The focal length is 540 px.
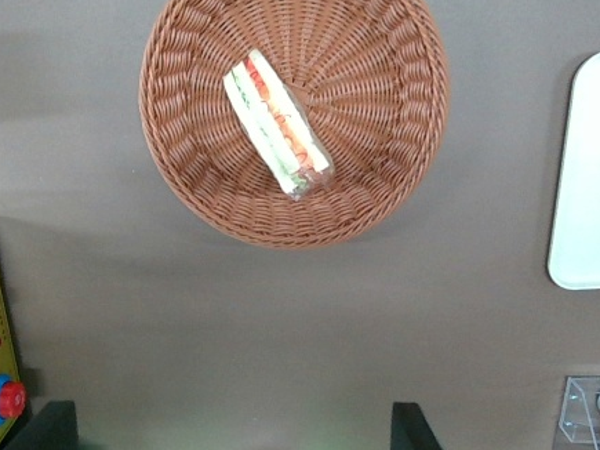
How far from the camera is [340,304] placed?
644 millimetres

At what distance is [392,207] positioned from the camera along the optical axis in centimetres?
54.8

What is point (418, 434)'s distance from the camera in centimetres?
12.6

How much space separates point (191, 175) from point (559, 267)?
0.433 metres

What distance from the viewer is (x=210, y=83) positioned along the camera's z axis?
548 mm

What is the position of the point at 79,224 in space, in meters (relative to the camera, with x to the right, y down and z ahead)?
(-0.254, -0.001, 0.603)

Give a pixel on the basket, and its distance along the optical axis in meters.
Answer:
(386,108), 0.558 meters

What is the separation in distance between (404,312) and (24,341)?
0.474m

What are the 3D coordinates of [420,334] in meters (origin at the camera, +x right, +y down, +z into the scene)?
(0.147, 0.135, 0.660)

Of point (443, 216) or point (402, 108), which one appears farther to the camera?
point (443, 216)

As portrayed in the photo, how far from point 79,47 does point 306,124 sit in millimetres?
257

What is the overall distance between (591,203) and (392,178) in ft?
0.776

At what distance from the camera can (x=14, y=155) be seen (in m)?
0.575

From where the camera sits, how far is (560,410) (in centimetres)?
70.2

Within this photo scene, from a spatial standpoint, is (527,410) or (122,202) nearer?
(122,202)

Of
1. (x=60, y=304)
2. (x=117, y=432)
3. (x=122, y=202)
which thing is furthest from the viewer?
(x=117, y=432)

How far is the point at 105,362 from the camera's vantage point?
665mm

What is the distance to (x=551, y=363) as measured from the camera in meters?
0.679
